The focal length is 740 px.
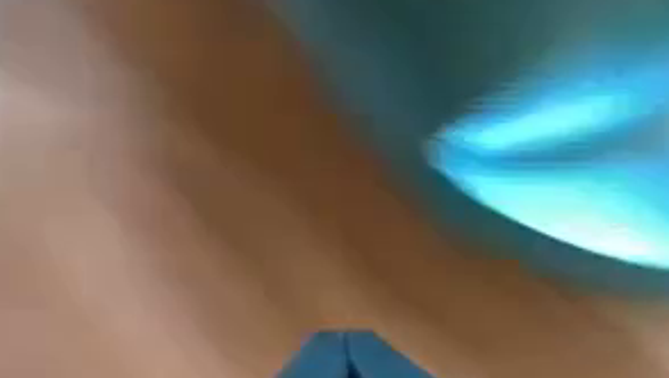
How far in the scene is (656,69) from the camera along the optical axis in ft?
0.522

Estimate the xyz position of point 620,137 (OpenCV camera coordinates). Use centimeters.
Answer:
(5.7, -1.0, 15.5)

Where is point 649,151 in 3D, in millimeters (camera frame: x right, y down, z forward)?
(63, -7, 153)

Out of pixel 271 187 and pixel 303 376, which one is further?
pixel 271 187

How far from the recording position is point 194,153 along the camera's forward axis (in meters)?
0.176

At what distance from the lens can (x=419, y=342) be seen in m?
0.152

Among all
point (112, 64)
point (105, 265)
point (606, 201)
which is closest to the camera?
point (606, 201)

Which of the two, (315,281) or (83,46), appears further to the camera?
(83,46)

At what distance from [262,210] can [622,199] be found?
0.247 ft

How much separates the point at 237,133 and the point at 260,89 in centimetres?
1.2

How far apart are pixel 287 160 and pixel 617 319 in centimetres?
7.8

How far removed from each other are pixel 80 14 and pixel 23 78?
0.023 metres

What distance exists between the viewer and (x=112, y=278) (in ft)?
0.550

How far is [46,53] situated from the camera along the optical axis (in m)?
0.194

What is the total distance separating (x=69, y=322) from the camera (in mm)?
165

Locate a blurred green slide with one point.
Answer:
(629,74)

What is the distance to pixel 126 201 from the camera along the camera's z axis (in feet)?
0.572

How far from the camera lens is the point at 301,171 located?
0.170 m
